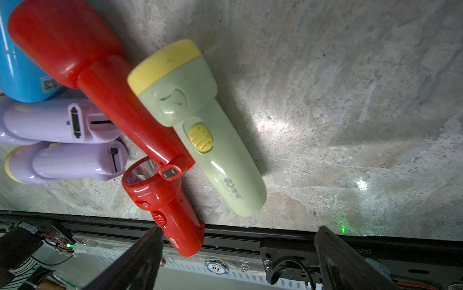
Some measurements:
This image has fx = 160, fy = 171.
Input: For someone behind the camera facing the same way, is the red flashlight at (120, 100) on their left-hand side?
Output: Yes
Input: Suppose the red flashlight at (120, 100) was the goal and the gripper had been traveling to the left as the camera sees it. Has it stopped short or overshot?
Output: Stopped short
